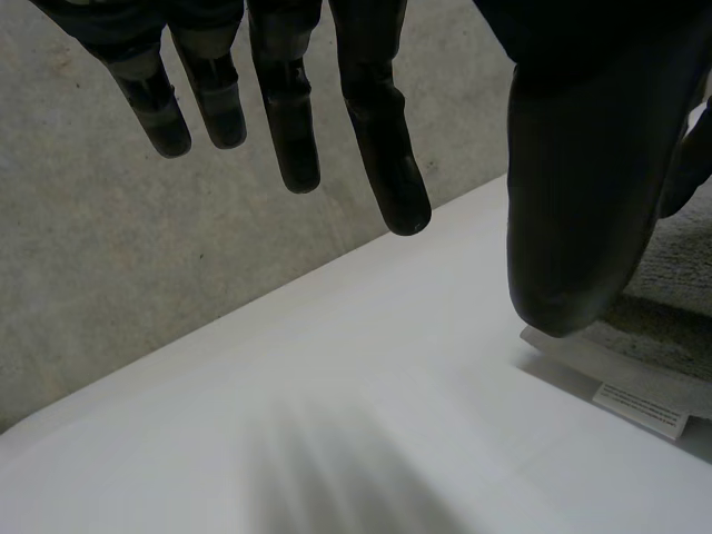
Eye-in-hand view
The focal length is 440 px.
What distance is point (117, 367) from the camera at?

around 0.65 metres

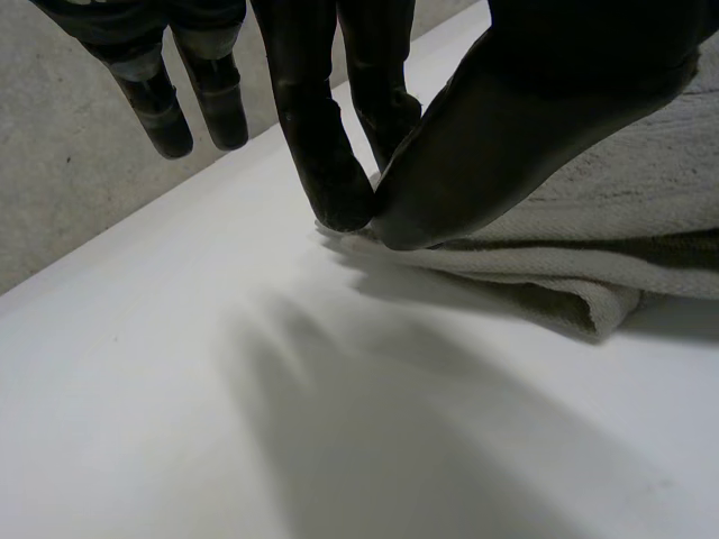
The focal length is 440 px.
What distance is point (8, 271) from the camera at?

around 0.58 metres

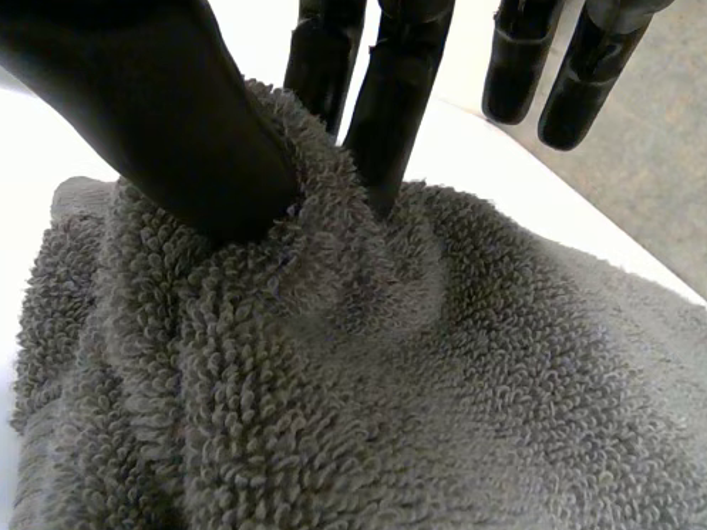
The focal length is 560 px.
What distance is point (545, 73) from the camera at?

around 0.86 metres

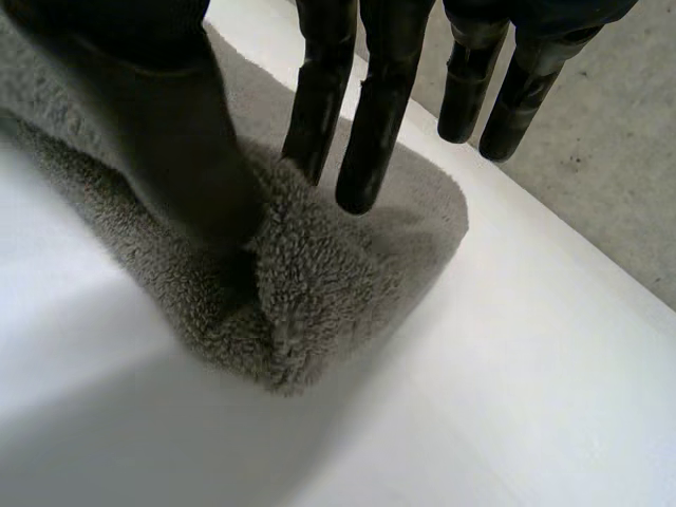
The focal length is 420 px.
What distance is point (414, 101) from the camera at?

around 0.71 metres

